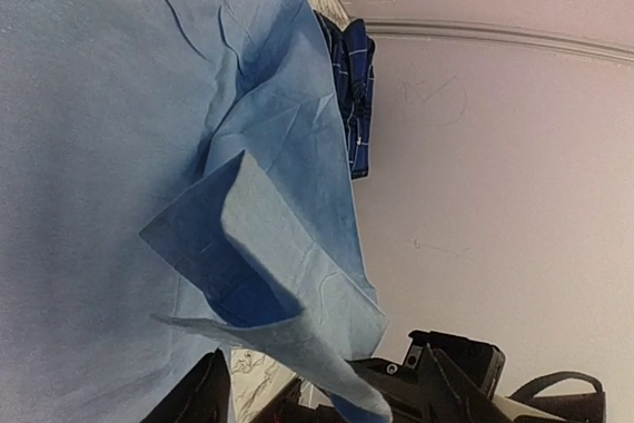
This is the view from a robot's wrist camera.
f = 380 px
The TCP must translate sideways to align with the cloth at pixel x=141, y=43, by 13.2 cm to the left.
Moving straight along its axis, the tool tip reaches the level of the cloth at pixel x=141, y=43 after 19.8 cm.
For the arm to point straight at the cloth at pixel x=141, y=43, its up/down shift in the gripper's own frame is 7.4 cm up.
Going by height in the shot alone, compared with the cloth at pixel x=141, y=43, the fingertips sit lower.
